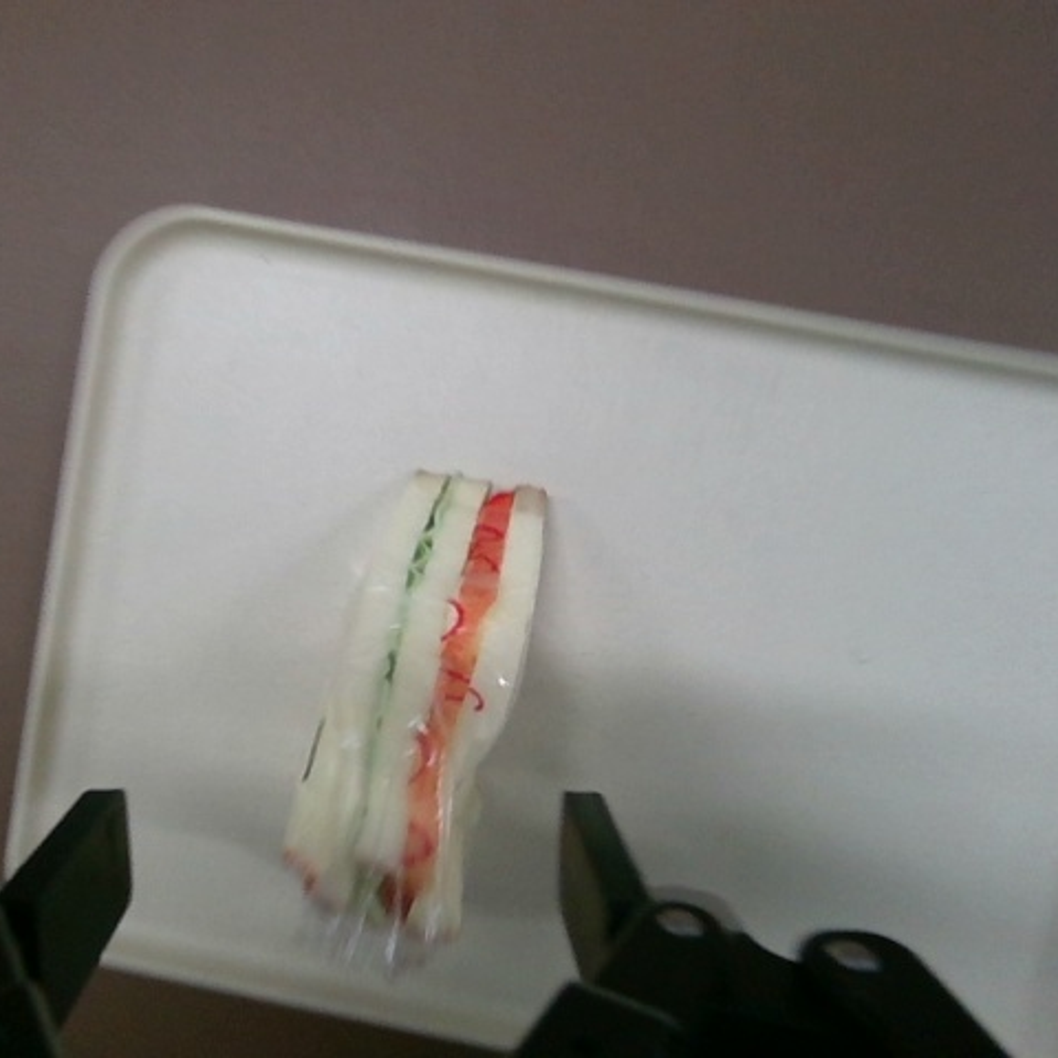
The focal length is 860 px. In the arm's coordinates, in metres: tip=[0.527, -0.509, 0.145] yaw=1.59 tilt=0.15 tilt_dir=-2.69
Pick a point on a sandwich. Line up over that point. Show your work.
Sandwich: pixel (417, 695)
Going straight down, the gripper lands at: (381, 729)
Error right in the image ≈ 0.009 m
Error up in the image ≈ 0.008 m
Image right, in the arm's axes = (cos(yaw), sin(yaw)) = (cos(1.59), sin(1.59)) = (-0.019, 1.000)
Image up, in the arm's axes = (-sin(yaw), cos(yaw)) = (-1.000, -0.019)
Move = error right * image right + error up * image up = 0.009 * (-0.019, 1.000) + 0.008 * (-1.000, -0.019) = (-0.008, 0.009) m
Goal = tip + move = (0.527, -0.509) + (-0.008, 0.009) = (0.519, -0.500) m
Distance to move = sqrt((-0.008)^2 + 0.009^2) = 0.012 m
Lined up before moving (within 0.02 m)? 0.012 < 0.02, so yes
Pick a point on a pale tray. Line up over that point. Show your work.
Pale tray: pixel (805, 552)
Going straight down, the gripper lands at: (381, 729)
Error right in the image ≈ 0.137 m
Error up in the image ≈ 0.043 m
Image right, in the arm's axes = (cos(yaw), sin(yaw)) = (cos(1.59), sin(1.59)) = (-0.019, 1.000)
Image up, in the arm's axes = (-sin(yaw), cos(yaw)) = (-1.000, -0.019)
Move = error right * image right + error up * image up = 0.137 * (-0.019, 1.000) + 0.043 * (-1.000, -0.019) = (-0.046, 0.136) m
Goal = tip + move = (0.527, -0.509) + (-0.046, 0.136) = (0.481, -0.373) m
Distance to move = sqrt((-0.046)^2 + 0.136^2) = 0.144 m
Lined up before moving (within 0.02 m)? 0.144 >= 0.02, so no
